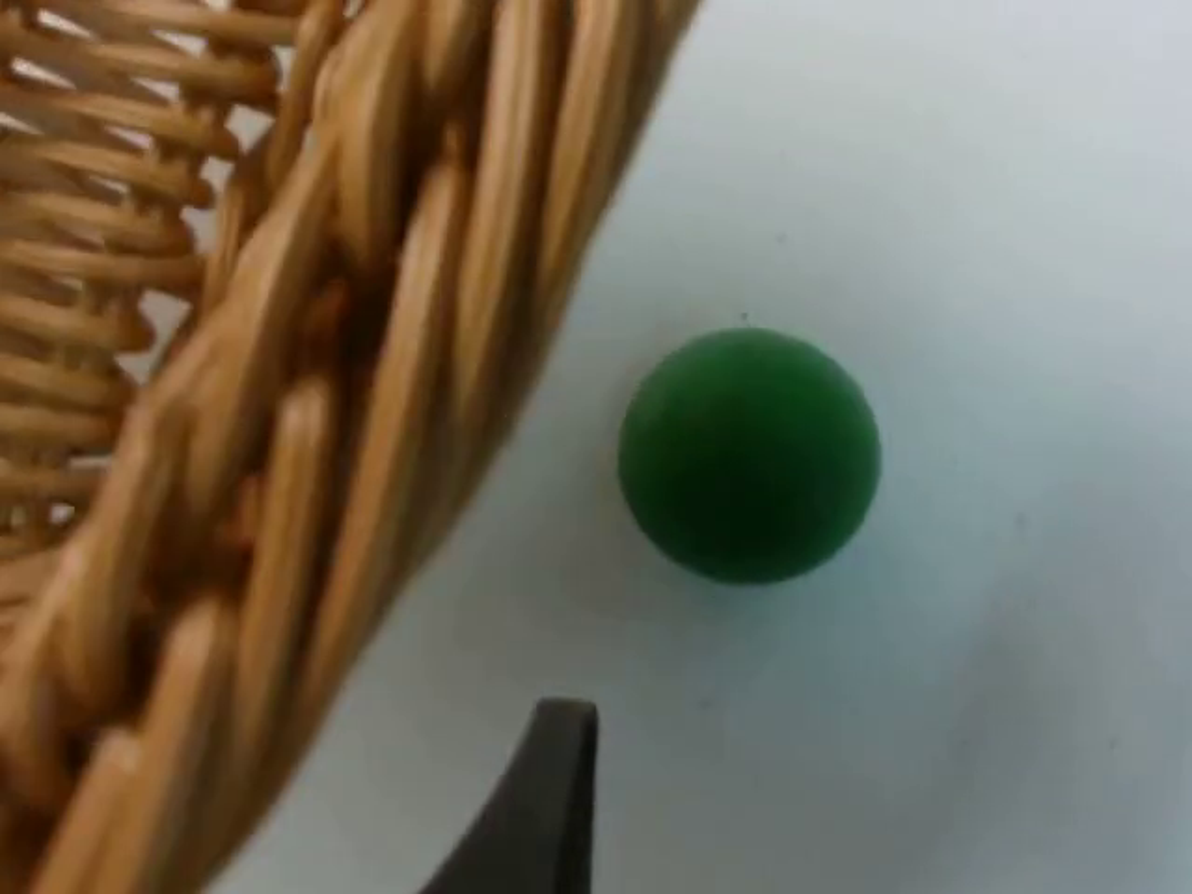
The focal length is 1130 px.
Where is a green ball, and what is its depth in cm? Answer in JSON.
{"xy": [751, 447], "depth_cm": 18.3}
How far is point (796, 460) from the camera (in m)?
0.184
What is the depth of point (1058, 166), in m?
0.234
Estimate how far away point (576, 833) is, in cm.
9.2
